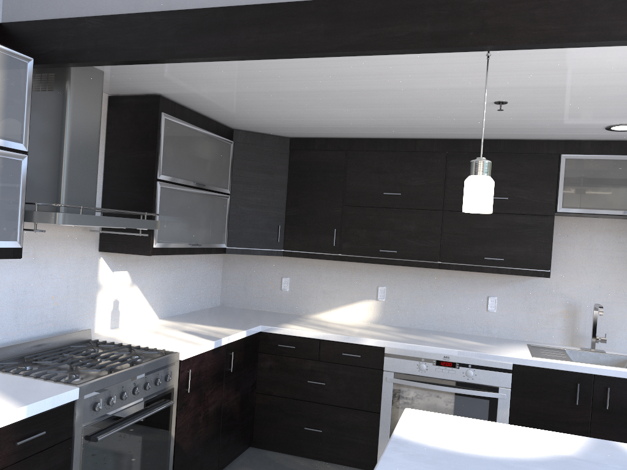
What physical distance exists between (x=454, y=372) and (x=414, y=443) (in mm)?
1930

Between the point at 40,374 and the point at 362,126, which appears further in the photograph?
the point at 362,126

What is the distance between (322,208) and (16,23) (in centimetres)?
228

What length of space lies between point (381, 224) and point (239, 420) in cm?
167

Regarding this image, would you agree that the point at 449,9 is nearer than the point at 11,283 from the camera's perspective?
Yes

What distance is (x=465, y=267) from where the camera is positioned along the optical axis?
3741 mm

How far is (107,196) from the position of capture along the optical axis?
124 inches

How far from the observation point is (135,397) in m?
2.50

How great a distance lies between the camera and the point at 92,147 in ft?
8.67

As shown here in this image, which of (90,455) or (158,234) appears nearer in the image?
(90,455)

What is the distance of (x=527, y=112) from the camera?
292cm

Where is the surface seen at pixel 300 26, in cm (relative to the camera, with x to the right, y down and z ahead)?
(-5, -79, 197)

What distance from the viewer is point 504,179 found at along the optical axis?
12.0 feet

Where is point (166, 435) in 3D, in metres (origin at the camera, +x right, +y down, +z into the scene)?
(-0.75, 0.98, 2.77)

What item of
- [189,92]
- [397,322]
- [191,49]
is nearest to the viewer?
[191,49]

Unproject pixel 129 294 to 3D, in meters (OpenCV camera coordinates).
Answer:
(-1.18, 0.32, 3.48)

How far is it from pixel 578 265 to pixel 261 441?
101 inches

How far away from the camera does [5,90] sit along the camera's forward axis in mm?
2087

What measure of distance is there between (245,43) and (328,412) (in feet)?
8.32

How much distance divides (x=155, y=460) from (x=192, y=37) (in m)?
1.99

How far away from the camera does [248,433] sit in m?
3.77

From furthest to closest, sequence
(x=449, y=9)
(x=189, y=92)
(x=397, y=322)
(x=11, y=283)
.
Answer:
(x=397, y=322) > (x=189, y=92) > (x=11, y=283) > (x=449, y=9)

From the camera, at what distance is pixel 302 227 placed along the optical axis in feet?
13.5
